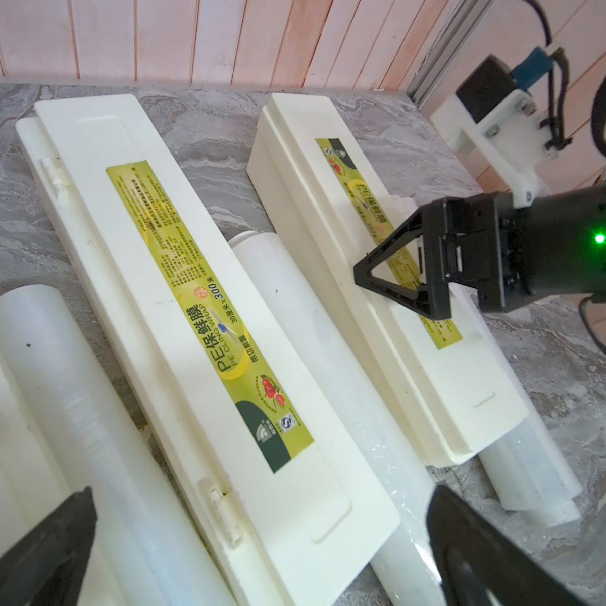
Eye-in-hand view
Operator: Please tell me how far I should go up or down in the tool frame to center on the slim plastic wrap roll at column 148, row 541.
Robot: down 75 mm
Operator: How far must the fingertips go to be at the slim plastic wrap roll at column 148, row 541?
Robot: approx 97 mm
